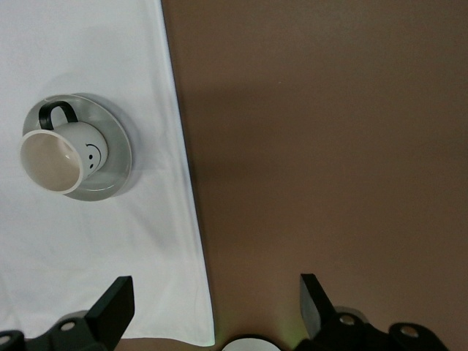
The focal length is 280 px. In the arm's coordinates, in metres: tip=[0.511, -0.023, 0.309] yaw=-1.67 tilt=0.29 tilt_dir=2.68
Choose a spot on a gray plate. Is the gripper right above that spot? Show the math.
Gray plate: pixel (107, 180)
Going straight down, the gripper lands at: (247, 141)
Error right in the picture: about -0.240 m
Error up in the picture: about -0.073 m
Picture right, in the arm's axes = (cos(yaw), sin(yaw)) = (cos(-1.67), sin(-1.67)) = (-0.099, -0.995)
Picture up, in the arm's axes = (-sin(yaw), cos(yaw)) = (0.995, -0.099)
Move = error right * picture right + error up * picture up = -0.240 * (-0.099, -0.995) + (-0.073) * (0.995, -0.099) = (-0.049, 0.246) m
Goal = tip + move = (0.511, -0.023) + (-0.049, 0.246) = (0.462, 0.223) m
Distance to move = sqrt((-0.049)^2 + 0.246^2) = 0.251 m
Lined up (within 0.02 m)? 0.251 >= 0.02, so no
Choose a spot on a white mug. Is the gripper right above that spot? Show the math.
White mug: pixel (61, 156)
Going straight down, the gripper lands at: (247, 141)
Error right in the picture: about -0.316 m
Error up in the picture: about -0.030 m
Picture right, in the arm's axes = (cos(yaw), sin(yaw)) = (cos(-1.67), sin(-1.67)) = (-0.099, -0.995)
Picture up, in the arm's axes = (-sin(yaw), cos(yaw)) = (0.995, -0.099)
Move = error right * picture right + error up * picture up = -0.316 * (-0.099, -0.995) + (-0.030) * (0.995, -0.099) = (0.001, 0.317) m
Goal = tip + move = (0.511, -0.023) + (0.001, 0.317) = (0.512, 0.294) m
Distance to move = sqrt(0.001^2 + 0.317^2) = 0.317 m
Lined up (within 0.02 m)? 0.317 >= 0.02, so no
